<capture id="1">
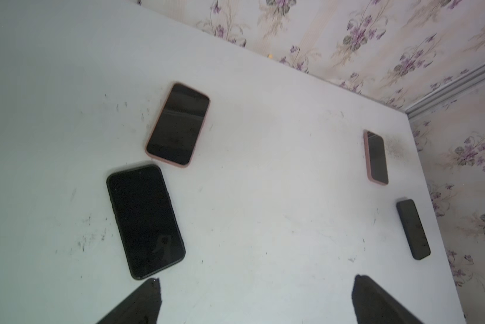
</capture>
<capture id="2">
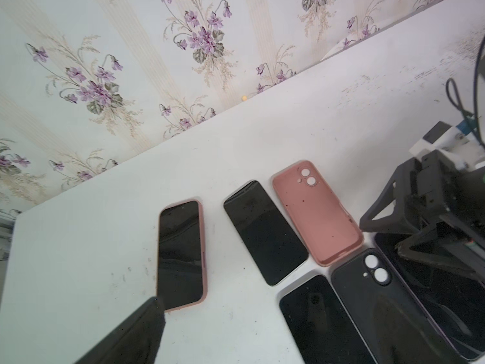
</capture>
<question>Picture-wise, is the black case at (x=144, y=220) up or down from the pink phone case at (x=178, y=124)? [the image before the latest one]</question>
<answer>Down</answer>
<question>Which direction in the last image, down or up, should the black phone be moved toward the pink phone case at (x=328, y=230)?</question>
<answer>Up</answer>
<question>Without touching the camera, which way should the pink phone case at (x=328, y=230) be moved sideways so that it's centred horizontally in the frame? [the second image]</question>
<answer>Left</answer>
